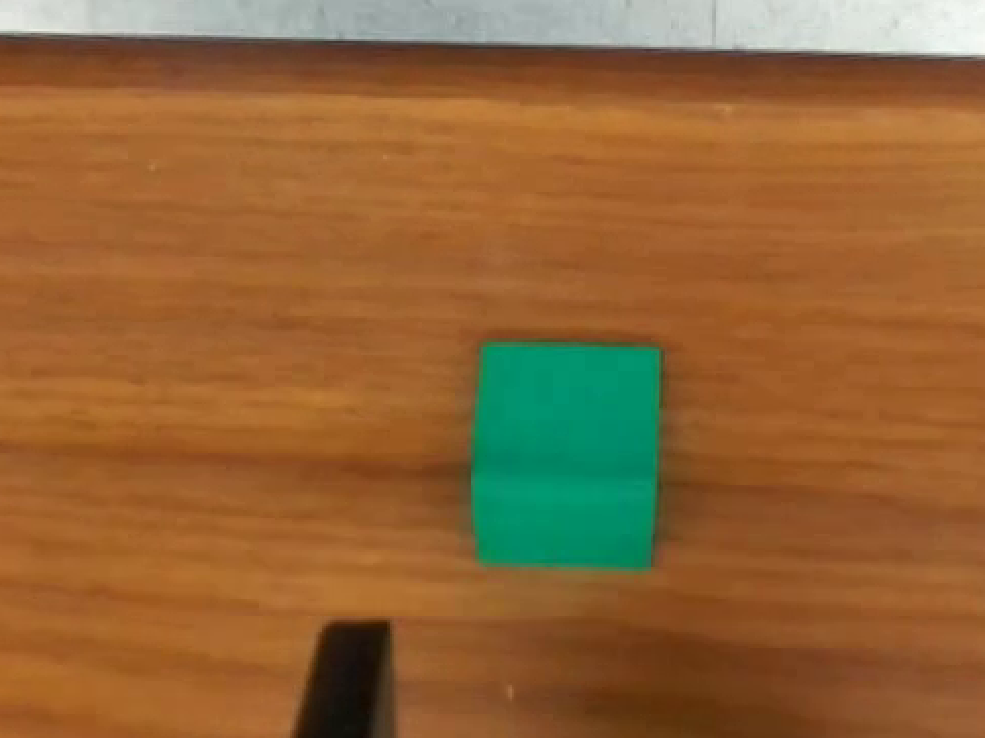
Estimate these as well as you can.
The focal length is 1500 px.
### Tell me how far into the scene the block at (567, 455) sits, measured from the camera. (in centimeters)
about 23.6 centimeters

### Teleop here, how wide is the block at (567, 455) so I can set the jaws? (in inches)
about 1.2 inches

